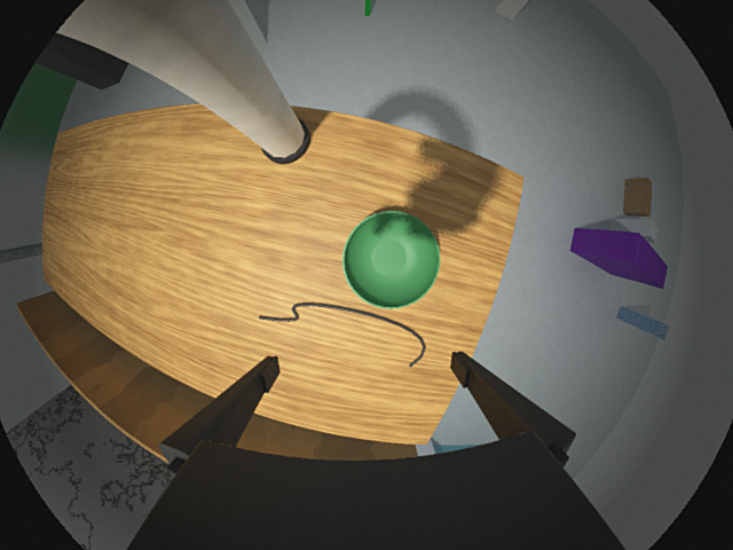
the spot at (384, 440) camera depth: 50.7 centimetres.
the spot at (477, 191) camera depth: 40.8 centimetres.
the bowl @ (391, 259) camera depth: 42.3 centimetres.
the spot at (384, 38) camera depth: 104.5 centimetres.
